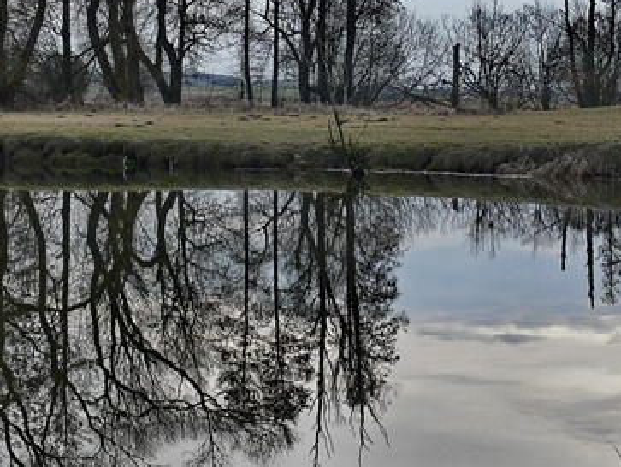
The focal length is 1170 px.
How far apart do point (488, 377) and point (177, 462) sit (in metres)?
2.62

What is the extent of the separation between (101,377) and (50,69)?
3508 centimetres

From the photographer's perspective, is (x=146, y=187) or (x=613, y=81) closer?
(x=146, y=187)

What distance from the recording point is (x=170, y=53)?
1617 inches

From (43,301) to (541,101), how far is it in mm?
37861

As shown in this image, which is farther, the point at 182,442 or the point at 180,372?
the point at 180,372

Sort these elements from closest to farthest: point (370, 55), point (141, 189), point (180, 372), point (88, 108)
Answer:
1. point (180, 372)
2. point (141, 189)
3. point (88, 108)
4. point (370, 55)

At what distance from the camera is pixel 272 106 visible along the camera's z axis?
1440 inches

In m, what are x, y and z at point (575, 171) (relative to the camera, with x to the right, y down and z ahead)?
(4.71, -1.11, 21.02)

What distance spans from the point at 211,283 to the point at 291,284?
837mm

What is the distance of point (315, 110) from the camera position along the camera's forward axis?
34.5 meters

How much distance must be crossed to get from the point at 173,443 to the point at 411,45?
55408 mm

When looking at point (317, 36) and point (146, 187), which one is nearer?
point (146, 187)

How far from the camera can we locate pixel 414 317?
33.3ft

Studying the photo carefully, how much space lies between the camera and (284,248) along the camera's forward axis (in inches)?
550

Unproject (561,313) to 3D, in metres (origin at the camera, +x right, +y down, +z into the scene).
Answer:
(2.18, 0.69, 10.35)

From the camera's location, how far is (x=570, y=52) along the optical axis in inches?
1775

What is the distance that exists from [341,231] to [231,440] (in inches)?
342

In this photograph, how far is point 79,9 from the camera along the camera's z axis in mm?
47498

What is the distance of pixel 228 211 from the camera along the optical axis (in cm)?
1739

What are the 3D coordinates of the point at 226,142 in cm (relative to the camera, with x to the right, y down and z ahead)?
(-168, -182, 2332)

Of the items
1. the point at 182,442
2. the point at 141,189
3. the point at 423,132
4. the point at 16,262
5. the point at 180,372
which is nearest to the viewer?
the point at 182,442

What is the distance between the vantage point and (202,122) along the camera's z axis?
2788 cm
